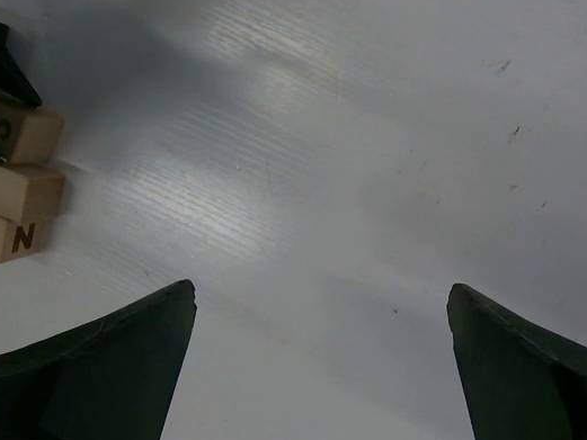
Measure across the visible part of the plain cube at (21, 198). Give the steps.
Real size ≈ 3.5 cm
Edge pixels: (17, 222), (27, 165)
Size in the image = √((27 − 17)² + (222 − 165)²) = 58 px
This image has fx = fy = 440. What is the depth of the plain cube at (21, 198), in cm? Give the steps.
Distance = focal length × real size / size in the image = 440 × 3.5 / 58 = 26.6 cm
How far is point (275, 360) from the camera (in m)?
0.29
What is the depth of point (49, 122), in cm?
26.5
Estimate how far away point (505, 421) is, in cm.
9.8
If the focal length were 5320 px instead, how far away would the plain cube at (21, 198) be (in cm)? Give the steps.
Distance = focal length × real size / size in the image = 5320 × 3.5 / 58 = 321.0 cm
